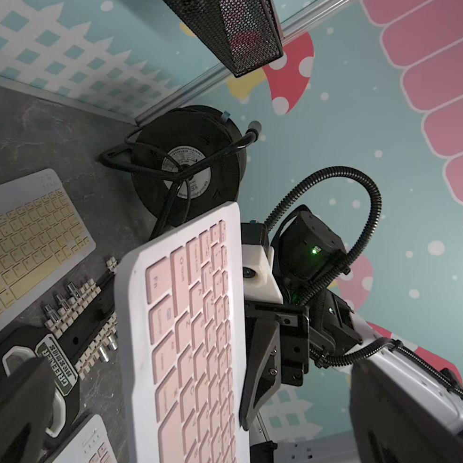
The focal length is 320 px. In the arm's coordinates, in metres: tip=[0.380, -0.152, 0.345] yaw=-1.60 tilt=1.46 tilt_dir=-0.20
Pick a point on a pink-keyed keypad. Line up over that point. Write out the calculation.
Pink-keyed keypad: at (186, 289)
Where the gripper would land: left of the image
Error right in the image ≈ 0.019 m
Error up in the image ≈ 0.049 m
Image right, in the arm's axes = (cos(yaw), sin(yaw)) = (cos(-1.60), sin(-1.60)) = (-0.029, -1.000)
Image up, in the arm's axes = (-sin(yaw), cos(yaw)) = (1.000, -0.029)
Move = error right × image right + error up × image up = 0.019 × (-0.029, -1.000) + 0.049 × (1.000, -0.029) = (0.048, -0.020) m
Goal = tip + move = (0.380, -0.152) + (0.048, -0.020) = (0.428, -0.172) m
Length of the move = √(0.048² + (-0.020)²) = 0.052 m
Lined up before the move (within 0.02 m)? 0.052 ≥ 0.02, so no
